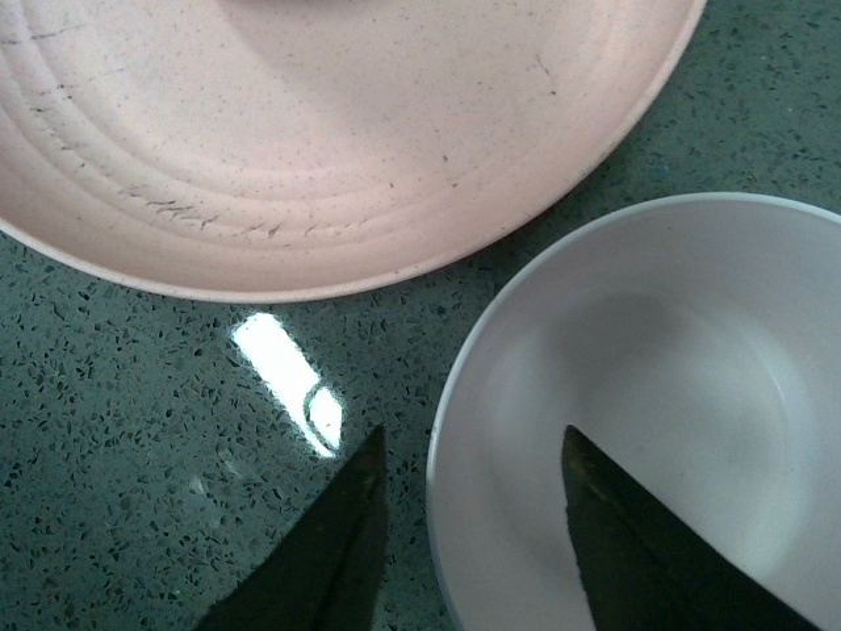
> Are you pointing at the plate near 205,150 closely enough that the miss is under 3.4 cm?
no
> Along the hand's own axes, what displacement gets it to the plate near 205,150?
left 7.0 cm; up 3.7 cm; forward 7.9 cm
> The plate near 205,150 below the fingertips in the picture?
no
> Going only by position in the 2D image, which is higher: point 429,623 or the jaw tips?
the jaw tips
